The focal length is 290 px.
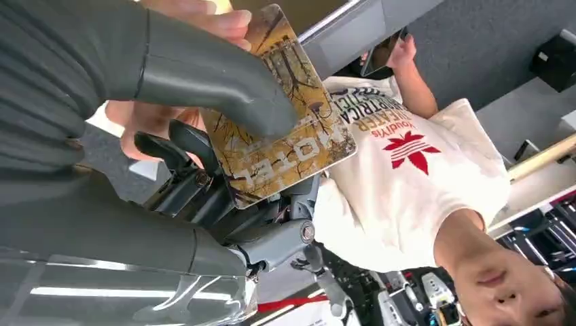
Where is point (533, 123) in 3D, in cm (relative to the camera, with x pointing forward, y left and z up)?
(240.9, -203.4, 34.4)

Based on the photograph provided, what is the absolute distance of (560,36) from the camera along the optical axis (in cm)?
223.2

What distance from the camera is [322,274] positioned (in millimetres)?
1755

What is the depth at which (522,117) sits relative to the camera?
2.481m

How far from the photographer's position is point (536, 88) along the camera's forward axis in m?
2.496

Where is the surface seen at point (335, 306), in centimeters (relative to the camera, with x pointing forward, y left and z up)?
(162.8, -26.6, -78.6)

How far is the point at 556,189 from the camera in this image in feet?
7.345

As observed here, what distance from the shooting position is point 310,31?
0.202 m

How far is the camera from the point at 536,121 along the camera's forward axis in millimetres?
2405

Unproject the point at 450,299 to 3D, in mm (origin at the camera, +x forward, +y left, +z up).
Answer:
(3476, -1941, -1606)

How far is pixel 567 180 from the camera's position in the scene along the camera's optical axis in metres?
2.222

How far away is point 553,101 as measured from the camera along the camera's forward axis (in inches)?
93.97
